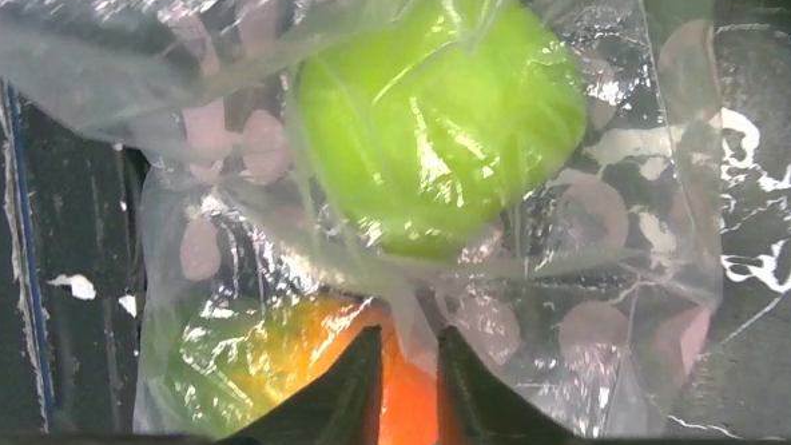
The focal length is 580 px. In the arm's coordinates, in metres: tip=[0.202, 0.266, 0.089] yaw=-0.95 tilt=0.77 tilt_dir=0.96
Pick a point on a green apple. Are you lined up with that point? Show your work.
Green apple: pixel (444, 102)
Going straight down, the gripper lands at: (459, 290)
Gap right in the picture ≈ 0.006 m (as if seen from straight overhead; perspective puts the point's pixel left of the landing spot)
Gap up in the picture ≈ 0.060 m
Picture right, in the arm's axes = (cos(yaw), sin(yaw)) = (cos(-0.95), sin(-0.95)) = (0.582, -0.813)
Picture up, in the arm's axes = (-sin(yaw), cos(yaw)) = (0.813, 0.582)
Move = gap right · picture right + gap up · picture up = 0.006 · (0.582, -0.813) + 0.060 · (0.813, 0.582) = (0.052, 0.030) m
New position = tip + move = (0.202, 0.266) + (0.052, 0.030) = (0.254, 0.296) m
Length of the move = √(0.052² + 0.030²) = 0.060 m
Lined up (within 0.02 m)? 0.060 ≥ 0.02, so no
